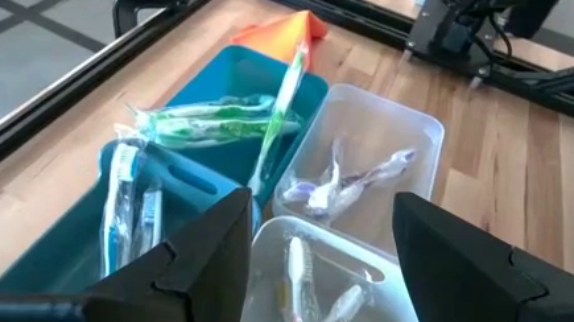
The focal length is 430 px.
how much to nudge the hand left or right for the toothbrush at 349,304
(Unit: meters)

right 0.037

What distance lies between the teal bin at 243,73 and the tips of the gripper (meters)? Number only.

0.405

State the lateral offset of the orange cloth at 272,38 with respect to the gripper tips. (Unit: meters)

left 0.027

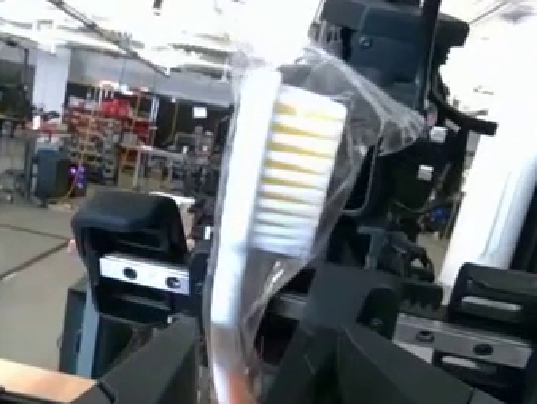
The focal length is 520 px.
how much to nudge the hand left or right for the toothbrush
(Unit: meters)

right 0.003

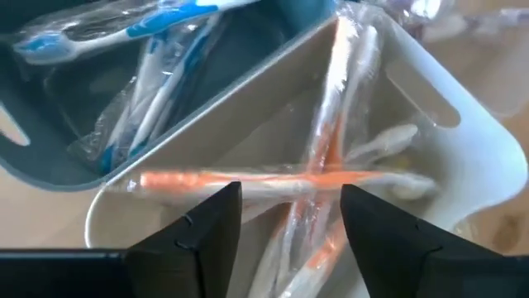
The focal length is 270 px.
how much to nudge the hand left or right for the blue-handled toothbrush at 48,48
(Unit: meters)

left 0.140

